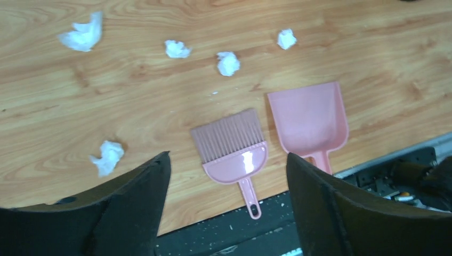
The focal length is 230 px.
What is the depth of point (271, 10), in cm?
40.9
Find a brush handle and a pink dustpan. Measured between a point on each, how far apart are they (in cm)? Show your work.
Brush handle: at (245, 183), depth ~ 41.7 cm
Pink dustpan: at (308, 109), depth ~ 43.7 cm
Gap across the image ~ 18.2 cm
Depth gap = 43.7 - 41.7 = 2.0 cm
Straight-line distance = sqrt(gap across the image**2 + depth gap**2) = sqrt(18.2**2 + 2.0**2) = 18.3 cm
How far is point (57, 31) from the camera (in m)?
0.340
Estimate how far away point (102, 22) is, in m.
0.352
